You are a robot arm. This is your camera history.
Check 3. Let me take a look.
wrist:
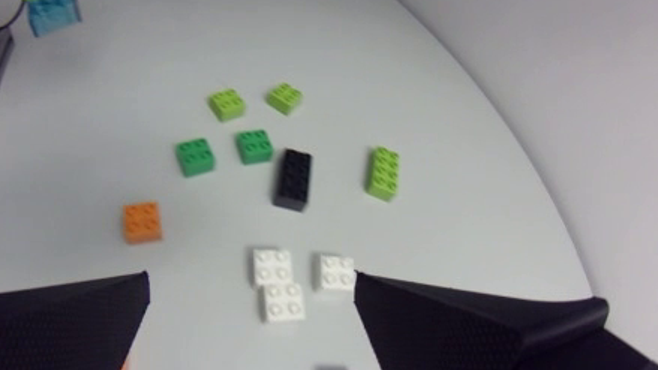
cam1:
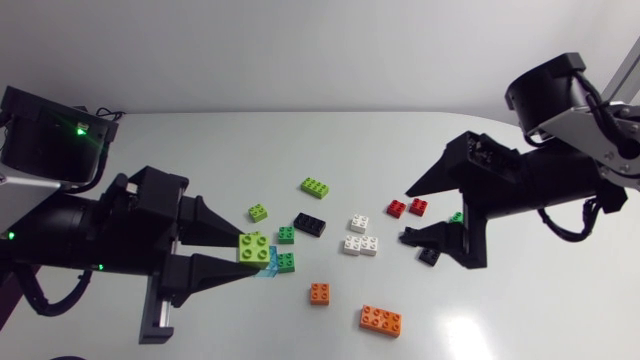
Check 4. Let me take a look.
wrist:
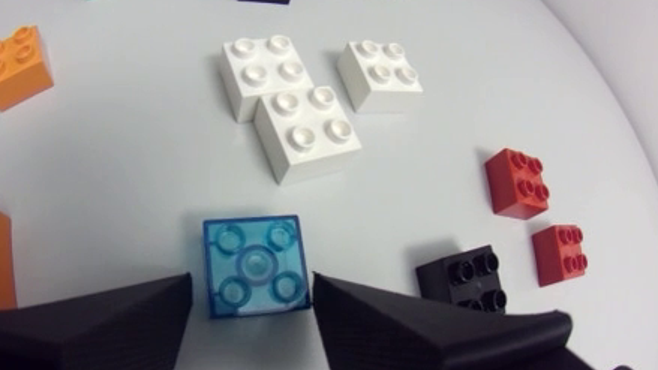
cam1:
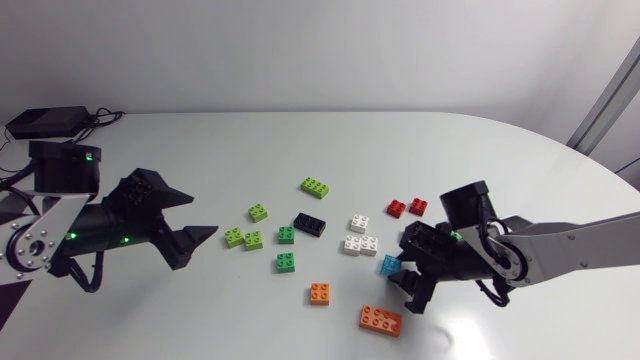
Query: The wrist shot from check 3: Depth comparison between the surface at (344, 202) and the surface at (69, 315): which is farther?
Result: surface at (344, 202)
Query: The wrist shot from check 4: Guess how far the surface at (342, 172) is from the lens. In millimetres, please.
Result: 147
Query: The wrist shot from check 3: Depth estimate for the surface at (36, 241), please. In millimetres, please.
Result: 221
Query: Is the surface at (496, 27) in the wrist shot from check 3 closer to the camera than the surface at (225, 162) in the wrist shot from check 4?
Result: No
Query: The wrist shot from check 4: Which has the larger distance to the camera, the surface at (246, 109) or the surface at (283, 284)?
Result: surface at (246, 109)
